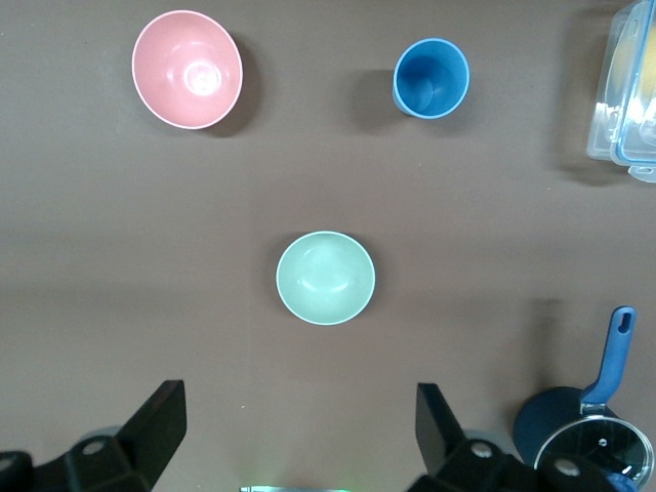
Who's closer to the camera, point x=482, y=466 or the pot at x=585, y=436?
Point x=482, y=466.

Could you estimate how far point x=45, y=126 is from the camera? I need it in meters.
About 0.549 meters.

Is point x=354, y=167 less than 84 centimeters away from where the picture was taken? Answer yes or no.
Yes.

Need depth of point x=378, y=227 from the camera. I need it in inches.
About 22.8 inches.

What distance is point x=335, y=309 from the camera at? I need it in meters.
About 0.578 meters.

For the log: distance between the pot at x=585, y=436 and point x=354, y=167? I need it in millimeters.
About 499 millimeters.

